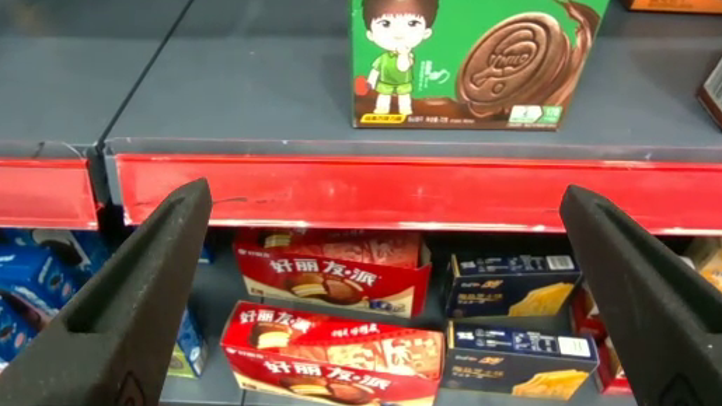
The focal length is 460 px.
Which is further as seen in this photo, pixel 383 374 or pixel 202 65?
pixel 383 374

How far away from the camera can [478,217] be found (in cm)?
26.1

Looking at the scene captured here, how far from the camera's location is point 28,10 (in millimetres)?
368

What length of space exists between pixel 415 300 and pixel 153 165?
0.40 metres

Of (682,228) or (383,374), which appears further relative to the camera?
(383,374)

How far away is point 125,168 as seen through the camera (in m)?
0.26

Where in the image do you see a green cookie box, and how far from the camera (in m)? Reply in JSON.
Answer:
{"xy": [485, 35], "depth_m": 0.209}

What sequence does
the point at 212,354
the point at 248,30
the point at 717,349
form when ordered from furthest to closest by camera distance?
the point at 212,354, the point at 248,30, the point at 717,349

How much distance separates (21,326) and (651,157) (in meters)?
0.67

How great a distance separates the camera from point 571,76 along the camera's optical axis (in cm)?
22.0

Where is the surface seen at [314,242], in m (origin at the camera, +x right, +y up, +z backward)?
(-0.057, -0.049, -0.558)

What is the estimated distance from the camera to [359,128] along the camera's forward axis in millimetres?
251

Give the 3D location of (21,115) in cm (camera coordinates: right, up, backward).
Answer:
(-20.6, 5.3, -27.3)

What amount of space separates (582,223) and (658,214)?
0.586ft

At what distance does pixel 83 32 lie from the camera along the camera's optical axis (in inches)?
13.46

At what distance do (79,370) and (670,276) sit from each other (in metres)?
0.10

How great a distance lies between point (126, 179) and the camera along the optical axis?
0.864 feet

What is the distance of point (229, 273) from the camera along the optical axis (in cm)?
67.8
